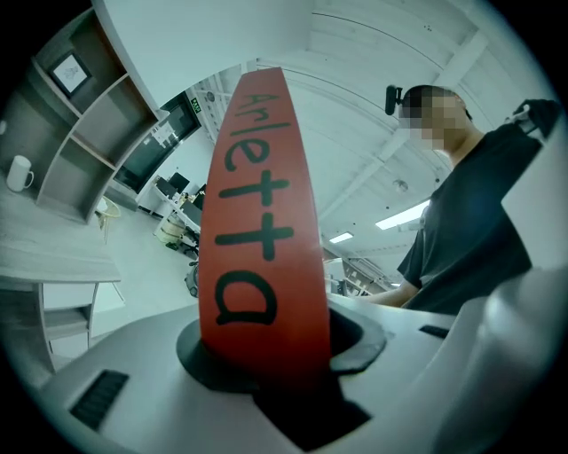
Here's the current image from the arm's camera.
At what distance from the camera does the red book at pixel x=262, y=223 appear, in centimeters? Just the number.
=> 6.8
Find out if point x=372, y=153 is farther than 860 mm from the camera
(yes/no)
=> yes
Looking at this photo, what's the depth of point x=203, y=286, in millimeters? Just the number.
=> 62
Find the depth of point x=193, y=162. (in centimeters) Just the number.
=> 314.9
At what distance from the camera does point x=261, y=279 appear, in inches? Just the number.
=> 2.4
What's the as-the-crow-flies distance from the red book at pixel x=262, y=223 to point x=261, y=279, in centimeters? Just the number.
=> 2.8
